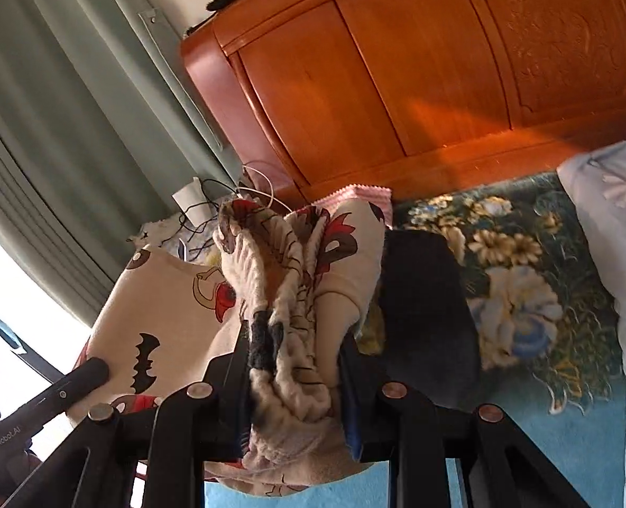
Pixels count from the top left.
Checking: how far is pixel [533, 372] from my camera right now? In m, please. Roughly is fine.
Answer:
approx. 0.38 metres
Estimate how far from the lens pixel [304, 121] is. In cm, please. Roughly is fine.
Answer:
approx. 70 centimetres
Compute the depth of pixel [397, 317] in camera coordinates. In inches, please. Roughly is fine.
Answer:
approx. 12 inches
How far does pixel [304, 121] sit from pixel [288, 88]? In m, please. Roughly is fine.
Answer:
approx. 0.09 metres
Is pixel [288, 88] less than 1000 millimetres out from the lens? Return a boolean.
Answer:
true
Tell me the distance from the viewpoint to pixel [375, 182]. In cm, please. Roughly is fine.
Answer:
approx. 78 centimetres
